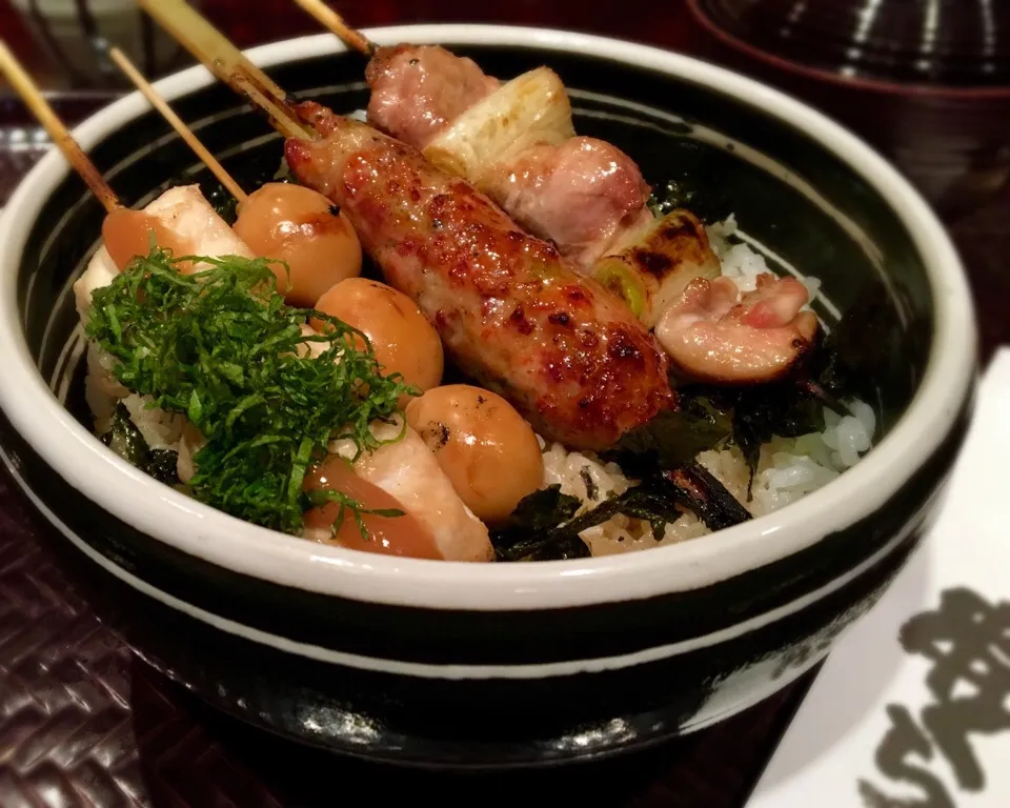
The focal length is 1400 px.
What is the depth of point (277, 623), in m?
0.182
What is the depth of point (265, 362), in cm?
21.8
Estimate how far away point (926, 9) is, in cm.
29.9
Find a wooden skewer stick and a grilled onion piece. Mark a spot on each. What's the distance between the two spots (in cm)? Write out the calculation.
Wooden skewer stick: pixel (177, 123), depth ≈ 25.8 cm
Grilled onion piece: pixel (504, 125), depth ≈ 27.6 cm
Difference across the image ≈ 6.0 cm
Depth difference = 27.6 - 25.8 = 1.8 cm
Distance = sqrt(difference across the image^2 + depth difference^2) = sqrt(6.0^2 + 1.8^2) = 6.3 cm
